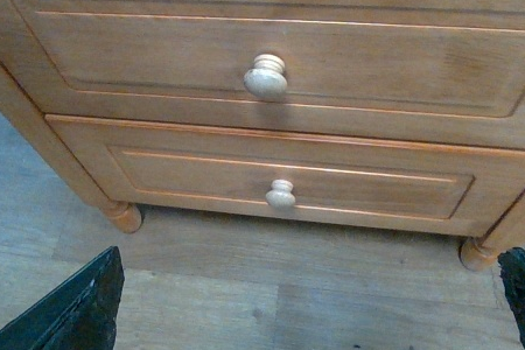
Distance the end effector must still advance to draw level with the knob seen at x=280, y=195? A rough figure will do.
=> roughly 235 millimetres
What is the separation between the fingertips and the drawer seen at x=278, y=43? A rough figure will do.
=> roughly 178 millimetres
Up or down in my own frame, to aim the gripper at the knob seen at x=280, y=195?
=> down
